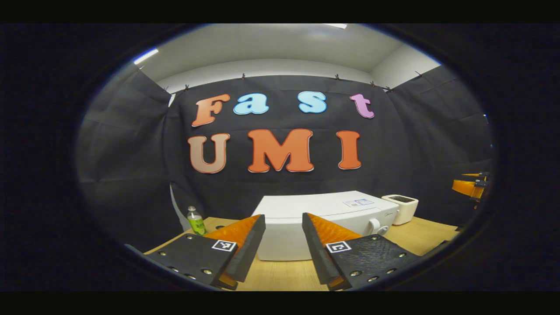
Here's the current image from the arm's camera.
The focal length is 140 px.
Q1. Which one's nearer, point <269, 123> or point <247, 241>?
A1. Looks like point <247, 241>.

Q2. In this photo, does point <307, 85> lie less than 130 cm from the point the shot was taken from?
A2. Yep

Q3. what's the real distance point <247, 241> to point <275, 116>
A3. Around 66.5 cm, point to point.

